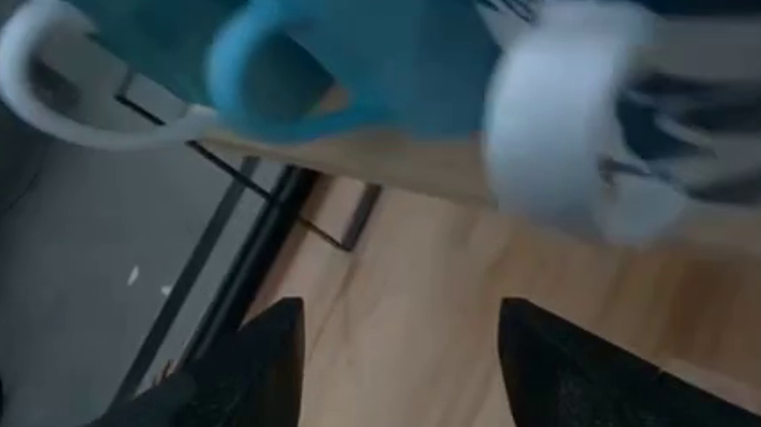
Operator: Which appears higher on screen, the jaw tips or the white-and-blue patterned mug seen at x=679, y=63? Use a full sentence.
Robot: In the camera image, the white-and-blue patterned mug seen at x=679, y=63 appears higher than the jaw tips.
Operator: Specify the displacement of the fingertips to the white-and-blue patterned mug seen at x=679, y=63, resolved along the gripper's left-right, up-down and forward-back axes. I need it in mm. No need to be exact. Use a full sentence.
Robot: My fingers reach the white-and-blue patterned mug seen at x=679, y=63 once I move 40mm right, 49mm up and 2mm back.
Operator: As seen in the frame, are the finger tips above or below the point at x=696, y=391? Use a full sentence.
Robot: In the frame, the finger tips are above the point at x=696, y=391.
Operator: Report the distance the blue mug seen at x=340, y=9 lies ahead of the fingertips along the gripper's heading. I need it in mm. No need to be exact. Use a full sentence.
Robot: To be level with the blue mug seen at x=340, y=9, the gripper must still advance 53mm.
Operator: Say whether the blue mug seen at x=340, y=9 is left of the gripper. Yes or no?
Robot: Yes.
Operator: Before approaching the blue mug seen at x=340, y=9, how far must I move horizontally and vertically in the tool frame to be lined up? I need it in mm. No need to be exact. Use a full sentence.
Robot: In the gripper frame, pointing the fingers straight at the blue mug seen at x=340, y=9 calls for a shift of 15mm left and 58mm up.
